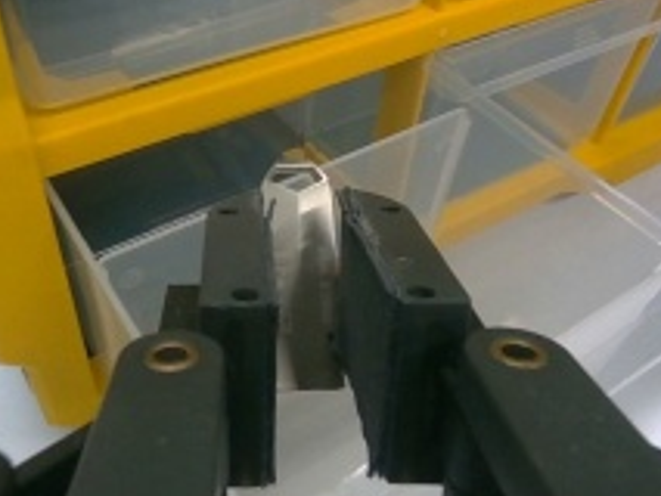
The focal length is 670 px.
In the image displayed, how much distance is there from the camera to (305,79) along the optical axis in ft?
0.574

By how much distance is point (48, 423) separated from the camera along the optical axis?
196 millimetres

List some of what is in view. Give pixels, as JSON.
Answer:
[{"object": "clear plastic drawer", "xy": [507, 249]}]

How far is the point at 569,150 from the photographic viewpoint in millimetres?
308

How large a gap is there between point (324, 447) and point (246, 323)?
163mm

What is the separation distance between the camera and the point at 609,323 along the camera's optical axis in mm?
137

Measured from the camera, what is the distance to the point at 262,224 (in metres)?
0.087

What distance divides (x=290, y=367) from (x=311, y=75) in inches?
4.22

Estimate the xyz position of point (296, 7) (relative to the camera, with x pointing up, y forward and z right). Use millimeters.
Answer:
(61, 167, -9)

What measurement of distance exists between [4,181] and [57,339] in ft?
0.179

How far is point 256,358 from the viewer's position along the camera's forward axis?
7.3 cm

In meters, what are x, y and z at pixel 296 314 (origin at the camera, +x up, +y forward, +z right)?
(-0.009, 0.089, -0.005)

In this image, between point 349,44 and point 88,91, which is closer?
point 88,91

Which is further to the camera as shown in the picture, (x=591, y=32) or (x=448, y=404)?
(x=591, y=32)

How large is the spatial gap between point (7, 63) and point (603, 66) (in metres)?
0.233

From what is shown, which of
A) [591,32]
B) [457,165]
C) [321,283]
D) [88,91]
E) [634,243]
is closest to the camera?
[321,283]

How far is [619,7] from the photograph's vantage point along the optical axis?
241 millimetres

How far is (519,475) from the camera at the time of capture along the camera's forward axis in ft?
0.190
